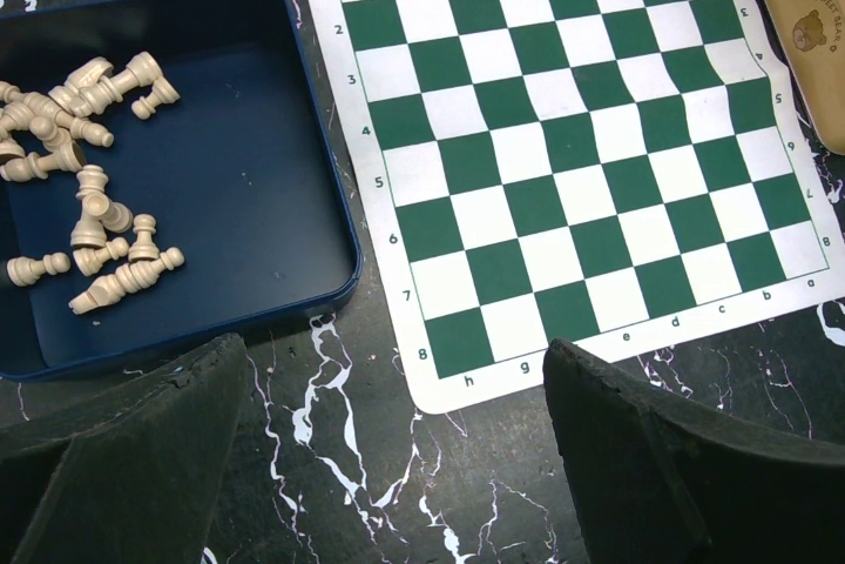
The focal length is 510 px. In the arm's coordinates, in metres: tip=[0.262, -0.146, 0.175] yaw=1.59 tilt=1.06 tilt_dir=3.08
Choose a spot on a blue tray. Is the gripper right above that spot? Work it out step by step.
Blue tray: pixel (222, 167)
Going straight down, the gripper lands at: (358, 363)
Offset right in the picture ≈ -0.087 m
Offset up in the picture ≈ 0.120 m
Picture right, in the arm's axes = (cos(yaw), sin(yaw)) = (cos(1.59), sin(1.59)) = (-0.019, 1.000)
Picture up, in the arm's axes = (-sin(yaw), cos(yaw)) = (-1.000, -0.019)
Move = offset right * picture right + offset up * picture up = -0.087 * (-0.019, 1.000) + 0.120 * (-1.000, -0.019) = (-0.118, -0.089) m
Goal = tip + move = (0.262, -0.146) + (-0.118, -0.089) = (0.144, -0.235) m
Length of the move = sqrt((-0.118)^2 + (-0.089)^2) = 0.148 m
Lined up (within 0.02 m)? 0.148 >= 0.02, so no
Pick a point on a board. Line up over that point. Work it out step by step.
Board: pixel (599, 208)
Going straight down, the gripper lands at: (358, 363)
Offset right in the picture ≈ 0.160 m
Offset up in the picture ≈ 0.104 m
Picture right, in the arm's axes = (cos(yaw), sin(yaw)) = (cos(1.59), sin(1.59)) = (-0.019, 1.000)
Picture up, in the arm's axes = (-sin(yaw), cos(yaw)) = (-1.000, -0.019)
Move = offset right * picture right + offset up * picture up = 0.160 * (-0.019, 1.000) + 0.104 * (-1.000, -0.019) = (-0.107, 0.158) m
Goal = tip + move = (0.262, -0.146) + (-0.107, 0.158) = (0.155, 0.012) m
Length of the move = sqrt((-0.107)^2 + 0.158^2) = 0.191 m
Lined up before the move (within 0.02 m)? 0.191 >= 0.02, so no
